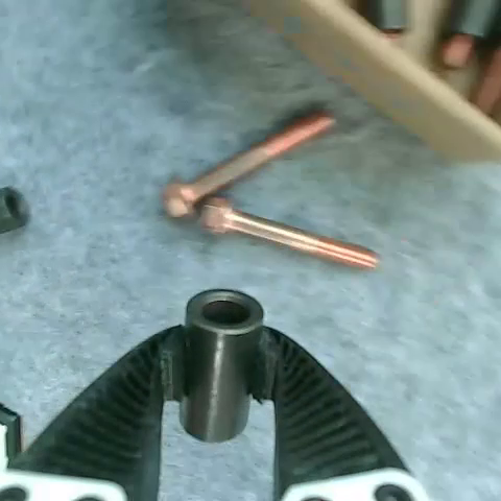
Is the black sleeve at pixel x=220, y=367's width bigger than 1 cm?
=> yes
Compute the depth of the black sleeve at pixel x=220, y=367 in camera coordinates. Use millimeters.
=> The black sleeve at pixel x=220, y=367 sits about 112 mm away.
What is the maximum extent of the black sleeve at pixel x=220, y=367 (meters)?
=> Approximately 0.039 m.
